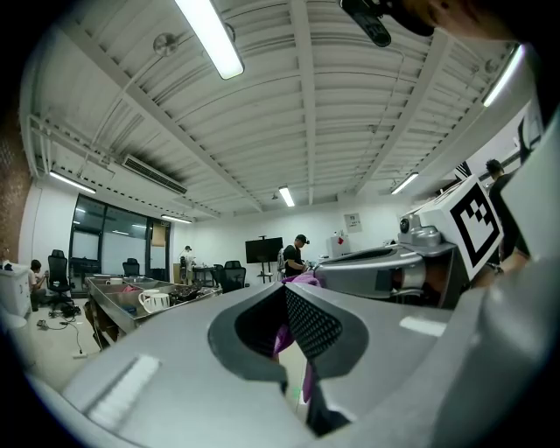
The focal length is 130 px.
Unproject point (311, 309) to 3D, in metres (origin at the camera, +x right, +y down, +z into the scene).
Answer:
(0.018, 0.062, 0.072)

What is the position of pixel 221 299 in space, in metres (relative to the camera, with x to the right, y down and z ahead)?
(-0.041, 0.060, 0.075)

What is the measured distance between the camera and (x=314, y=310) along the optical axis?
0.07 m

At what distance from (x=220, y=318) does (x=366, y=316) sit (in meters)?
0.08

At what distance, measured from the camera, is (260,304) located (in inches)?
2.96

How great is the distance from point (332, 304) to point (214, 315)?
67 millimetres

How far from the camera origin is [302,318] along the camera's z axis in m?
0.08

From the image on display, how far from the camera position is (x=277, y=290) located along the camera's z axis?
0.09 metres

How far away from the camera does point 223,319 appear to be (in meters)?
0.06

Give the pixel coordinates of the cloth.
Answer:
(283, 338)

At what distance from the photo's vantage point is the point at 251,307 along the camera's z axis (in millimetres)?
68

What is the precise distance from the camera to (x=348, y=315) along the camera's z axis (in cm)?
5.5

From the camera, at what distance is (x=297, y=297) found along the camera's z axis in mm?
85
